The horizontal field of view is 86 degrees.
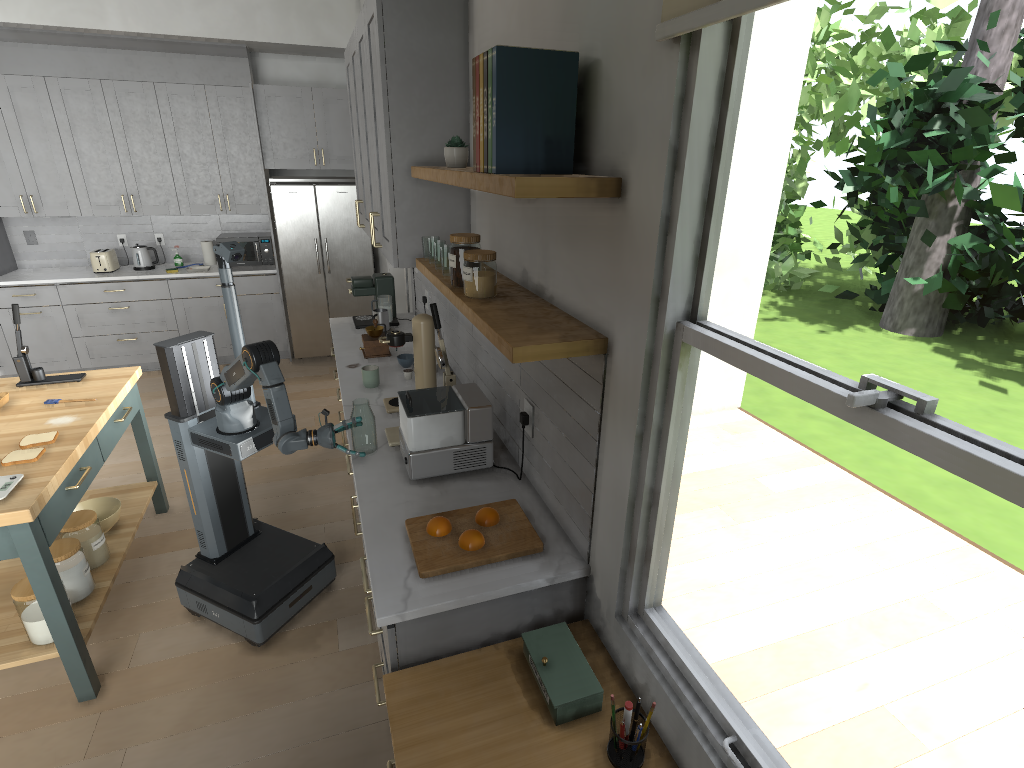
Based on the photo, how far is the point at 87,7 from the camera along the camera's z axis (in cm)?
426.7

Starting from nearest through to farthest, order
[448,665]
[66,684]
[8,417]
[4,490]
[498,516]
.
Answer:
[448,665]
[498,516]
[4,490]
[66,684]
[8,417]

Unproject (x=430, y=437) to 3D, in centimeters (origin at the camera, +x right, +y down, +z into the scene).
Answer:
(-27.7, 18.2, 185.9)

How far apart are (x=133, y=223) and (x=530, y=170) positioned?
18.612 feet

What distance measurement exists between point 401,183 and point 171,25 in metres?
3.964

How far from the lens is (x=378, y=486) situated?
6.125ft

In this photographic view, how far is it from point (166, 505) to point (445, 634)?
260.9cm

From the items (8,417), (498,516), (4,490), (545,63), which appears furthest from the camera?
(8,417)

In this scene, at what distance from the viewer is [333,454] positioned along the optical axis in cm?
392.2

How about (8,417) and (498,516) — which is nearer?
(498,516)

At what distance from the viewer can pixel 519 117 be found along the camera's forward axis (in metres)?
1.194

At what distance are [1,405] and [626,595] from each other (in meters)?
2.860

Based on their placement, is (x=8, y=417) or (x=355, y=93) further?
(x=355, y=93)

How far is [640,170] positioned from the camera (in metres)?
1.081

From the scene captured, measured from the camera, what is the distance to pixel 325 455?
390.7cm

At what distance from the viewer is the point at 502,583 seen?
4.757ft

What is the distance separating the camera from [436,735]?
49.21 inches

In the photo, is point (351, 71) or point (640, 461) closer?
point (640, 461)

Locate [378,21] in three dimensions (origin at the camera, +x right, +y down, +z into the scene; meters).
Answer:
(-0.466, -1.266, 1.908)

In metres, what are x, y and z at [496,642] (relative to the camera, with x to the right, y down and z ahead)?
(-0.043, 0.718, 1.518)

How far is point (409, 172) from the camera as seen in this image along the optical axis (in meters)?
2.118

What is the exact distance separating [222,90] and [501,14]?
14.539ft

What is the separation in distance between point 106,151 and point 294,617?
466.7 centimetres
